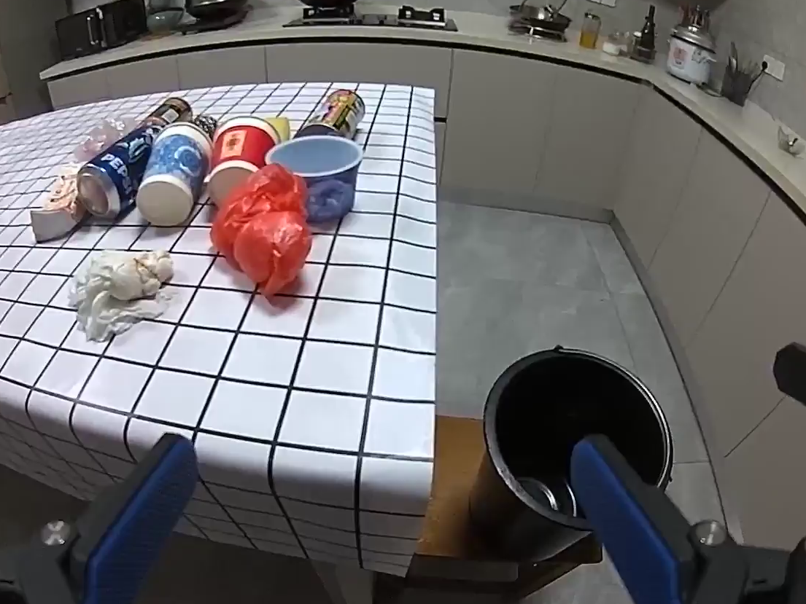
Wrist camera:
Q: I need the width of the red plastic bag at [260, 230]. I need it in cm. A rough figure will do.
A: 7 centimetres
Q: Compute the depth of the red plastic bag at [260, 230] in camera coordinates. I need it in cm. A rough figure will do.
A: Roughly 29 centimetres from the viewpoint.
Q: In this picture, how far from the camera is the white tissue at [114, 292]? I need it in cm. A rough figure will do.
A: Looks like 27 centimetres.
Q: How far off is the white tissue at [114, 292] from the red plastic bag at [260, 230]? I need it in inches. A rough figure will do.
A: They're about 4 inches apart.
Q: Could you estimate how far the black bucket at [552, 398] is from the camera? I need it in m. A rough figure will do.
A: It's about 0.58 metres away.
